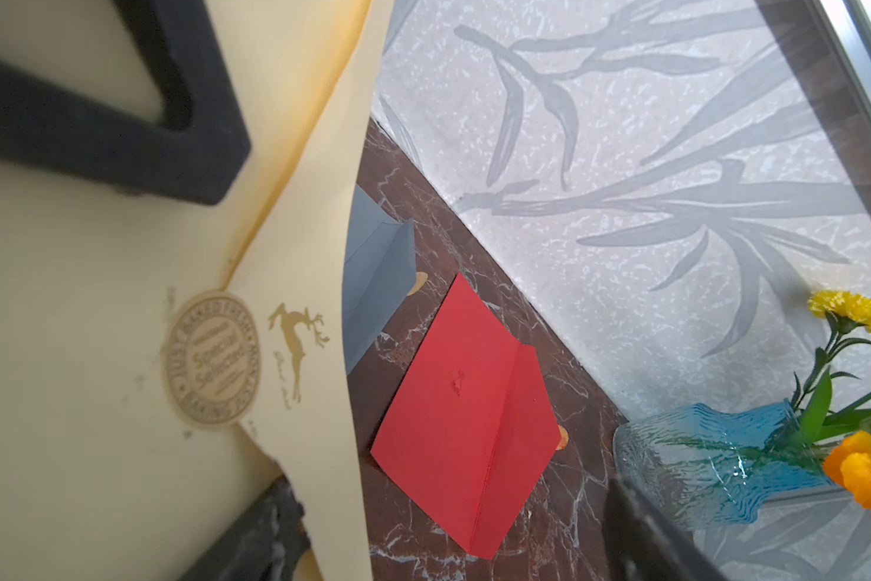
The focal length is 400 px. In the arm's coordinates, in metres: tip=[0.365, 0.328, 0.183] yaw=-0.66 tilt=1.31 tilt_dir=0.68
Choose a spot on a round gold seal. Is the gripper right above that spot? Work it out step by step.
Round gold seal: pixel (211, 358)
Going straight down, the gripper lands at: (212, 579)
Gap right in the image ≈ -0.059 m
Gap up in the image ≈ 0.015 m
Image right, in the arm's axes = (cos(yaw), sin(yaw)) = (cos(-0.66), sin(-0.66)) = (0.790, -0.613)
Image up, in the arm's axes = (-sin(yaw), cos(yaw)) = (0.613, 0.790)
Move = gap right × image right + gap up × image up = -0.059 × (0.790, -0.613) + 0.015 × (0.613, 0.790) = (-0.037, 0.048) m
Target = tip + move = (0.365, 0.328) + (-0.037, 0.048) = (0.328, 0.376) m
Distance to move = √((-0.037)² + 0.048²) = 0.061 m
Lined up (within 0.02 m)? 0.061 ≥ 0.02, so no
